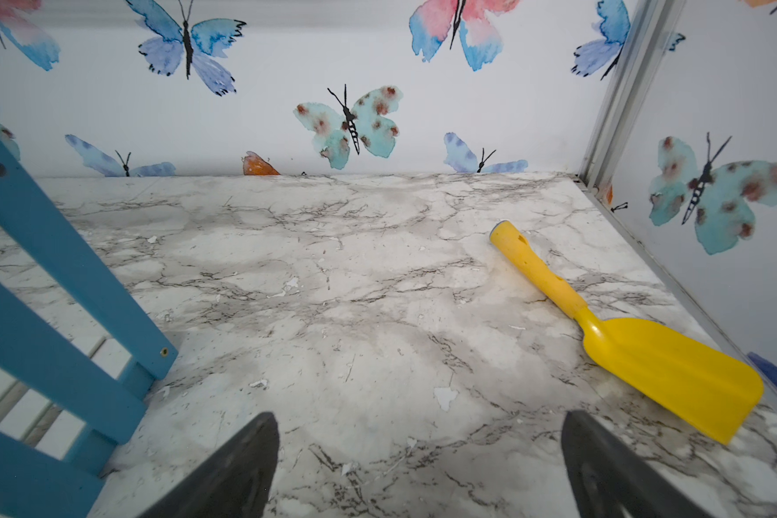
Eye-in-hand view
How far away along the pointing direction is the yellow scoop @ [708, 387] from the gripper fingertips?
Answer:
About 7.1 centimeters, forward only.
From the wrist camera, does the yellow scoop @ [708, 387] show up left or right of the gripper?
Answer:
Easy: right.
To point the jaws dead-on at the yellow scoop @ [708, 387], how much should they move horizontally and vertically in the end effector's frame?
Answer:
It's 18.3 centimeters right and 5.9 centimeters down in the gripper's frame.
